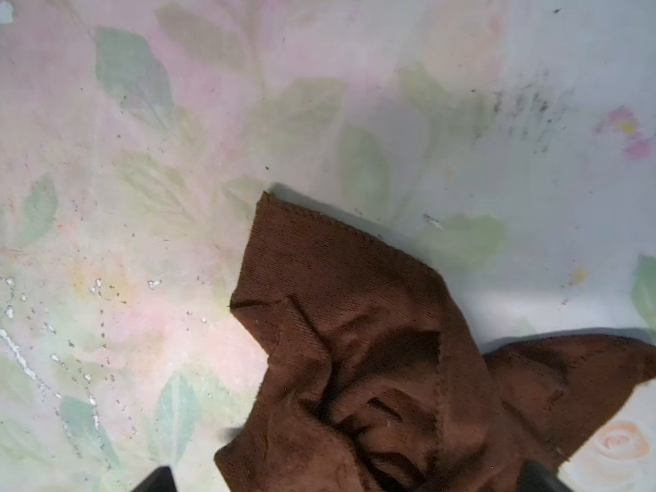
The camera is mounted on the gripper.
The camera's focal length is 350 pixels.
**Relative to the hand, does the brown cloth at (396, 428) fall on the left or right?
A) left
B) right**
B

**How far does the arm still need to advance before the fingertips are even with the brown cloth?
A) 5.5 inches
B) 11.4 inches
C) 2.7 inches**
C

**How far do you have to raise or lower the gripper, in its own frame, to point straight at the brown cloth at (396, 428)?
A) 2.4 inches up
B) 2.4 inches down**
B

